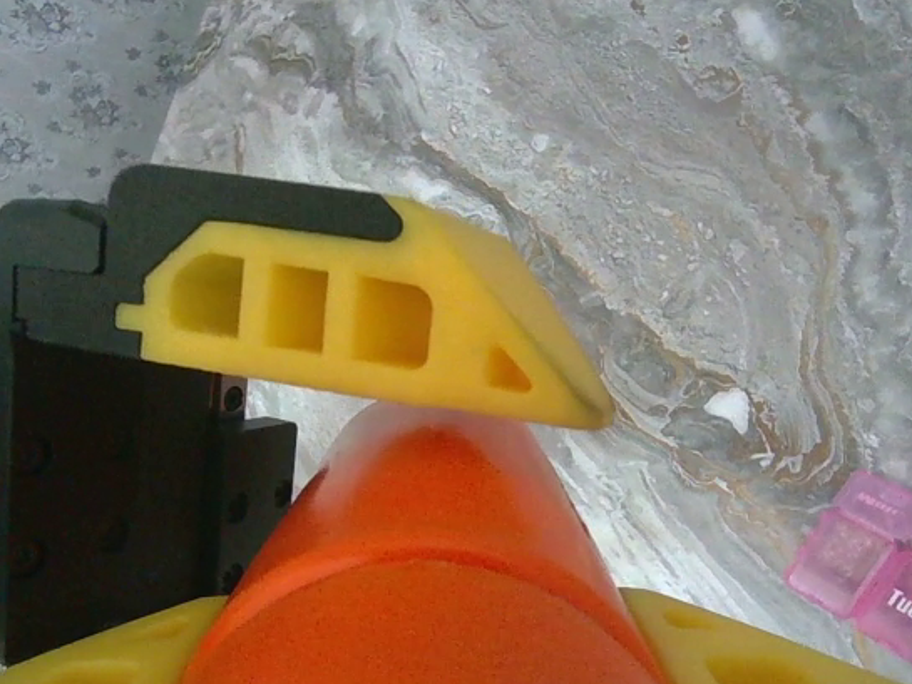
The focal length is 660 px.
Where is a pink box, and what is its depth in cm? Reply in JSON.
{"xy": [837, 564], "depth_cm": 27.1}
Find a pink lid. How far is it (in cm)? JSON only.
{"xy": [897, 514], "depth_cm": 26.6}
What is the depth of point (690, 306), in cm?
32.4
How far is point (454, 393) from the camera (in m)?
0.083
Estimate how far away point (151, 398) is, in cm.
11.8
